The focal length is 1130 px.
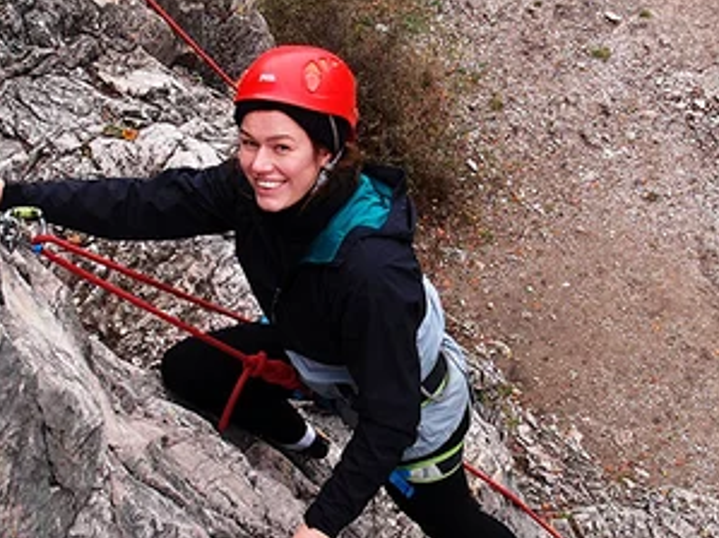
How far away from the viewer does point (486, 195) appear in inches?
519

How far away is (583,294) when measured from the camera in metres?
12.3

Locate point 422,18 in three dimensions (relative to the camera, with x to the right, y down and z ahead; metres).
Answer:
(0.84, -3.42, 15.32)

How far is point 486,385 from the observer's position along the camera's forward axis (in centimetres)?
934

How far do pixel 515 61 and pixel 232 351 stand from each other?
11.5 meters

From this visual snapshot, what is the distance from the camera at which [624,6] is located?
53.2 ft

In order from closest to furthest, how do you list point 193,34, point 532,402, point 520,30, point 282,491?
point 282,491, point 193,34, point 532,402, point 520,30

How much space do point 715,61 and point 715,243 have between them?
350 centimetres

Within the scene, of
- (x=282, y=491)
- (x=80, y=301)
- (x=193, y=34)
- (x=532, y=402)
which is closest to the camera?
(x=282, y=491)

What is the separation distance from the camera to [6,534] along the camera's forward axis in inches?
125

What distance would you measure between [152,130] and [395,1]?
29.2 feet

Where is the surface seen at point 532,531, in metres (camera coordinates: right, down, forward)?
(1.06, 1.62, 7.04)

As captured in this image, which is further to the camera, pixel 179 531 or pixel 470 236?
pixel 470 236

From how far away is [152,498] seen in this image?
3.80 m

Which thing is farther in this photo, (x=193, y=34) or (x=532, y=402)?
(x=532, y=402)

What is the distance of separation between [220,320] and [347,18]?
21.6 feet

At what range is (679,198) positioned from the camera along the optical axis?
13.7m

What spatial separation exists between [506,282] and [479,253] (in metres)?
0.45

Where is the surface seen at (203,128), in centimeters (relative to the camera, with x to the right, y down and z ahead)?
(-105, -94, 749)

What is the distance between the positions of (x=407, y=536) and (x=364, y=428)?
5.96ft

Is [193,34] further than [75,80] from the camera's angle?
Yes

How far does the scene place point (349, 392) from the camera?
424cm

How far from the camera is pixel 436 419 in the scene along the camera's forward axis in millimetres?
4234
